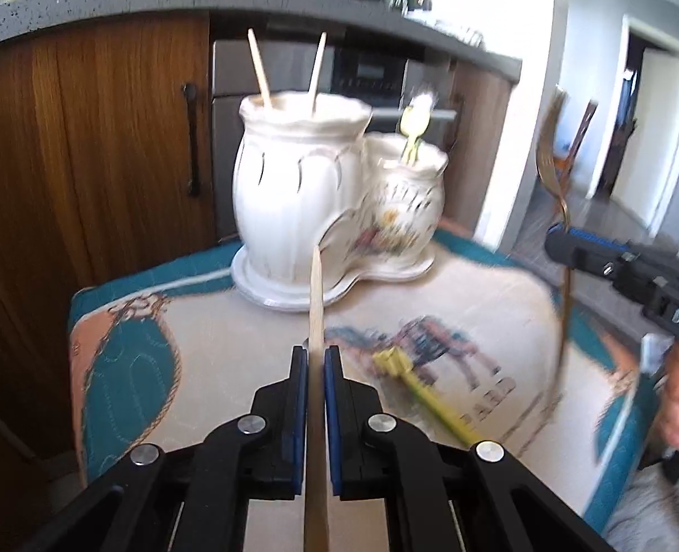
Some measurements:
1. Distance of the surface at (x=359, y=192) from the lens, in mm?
Estimated at 216 millimeters.
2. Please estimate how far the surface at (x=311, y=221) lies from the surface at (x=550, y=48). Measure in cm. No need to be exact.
Roughly 118 centimeters.
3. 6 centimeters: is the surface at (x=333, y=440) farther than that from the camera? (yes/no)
yes
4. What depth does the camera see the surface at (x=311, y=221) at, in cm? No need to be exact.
Its depth is about 21 centimeters.
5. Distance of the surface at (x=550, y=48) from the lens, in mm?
Roughly 786 millimeters.
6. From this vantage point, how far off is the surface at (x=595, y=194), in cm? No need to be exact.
About 293 centimeters from the camera.
